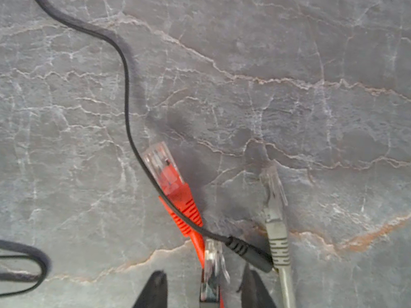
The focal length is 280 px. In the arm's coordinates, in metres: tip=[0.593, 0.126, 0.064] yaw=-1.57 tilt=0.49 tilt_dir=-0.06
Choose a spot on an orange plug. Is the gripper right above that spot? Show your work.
Orange plug: at (167, 173)
Spot straight below the gripper: (197, 239)
Error right in the picture ≈ -0.015 m
Error up in the picture ≈ 0.030 m
Picture right, in the arm's axes = (cos(yaw), sin(yaw)) = (cos(-1.57), sin(-1.57)) = (0.001, -1.000)
Picture up, in the arm's axes = (-sin(yaw), cos(yaw)) = (1.000, 0.001)
Move = error right * picture right + error up * picture up = -0.015 * (0.001, -1.000) + 0.030 * (1.000, 0.001) = (0.030, 0.015) m
Goal = tip + move = (0.593, 0.126) + (0.030, 0.015) = (0.623, 0.141) m
Length of the move = sqrt(0.030^2 + 0.015^2) = 0.034 m
Lined up (within 0.02 m)? 0.034 >= 0.02, so no
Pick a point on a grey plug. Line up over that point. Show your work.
Grey plug: at (274, 198)
Spot straight below the gripper: (197, 239)
Error right in the picture ≈ 0.039 m
Error up in the picture ≈ 0.018 m
Picture right, in the arm's axes = (cos(yaw), sin(yaw)) = (cos(-1.57), sin(-1.57)) = (0.001, -1.000)
Picture up, in the arm's axes = (-sin(yaw), cos(yaw)) = (1.000, 0.001)
Move = error right * picture right + error up * picture up = 0.039 * (0.001, -1.000) + 0.018 * (1.000, 0.001) = (0.018, -0.039) m
Goal = tip + move = (0.593, 0.126) + (0.018, -0.039) = (0.611, 0.087) m
Length of the move = sqrt(0.018^2 + (-0.039)^2) = 0.043 m
Lined up to begin with (within 0.02 m)? 0.043 >= 0.02, so no
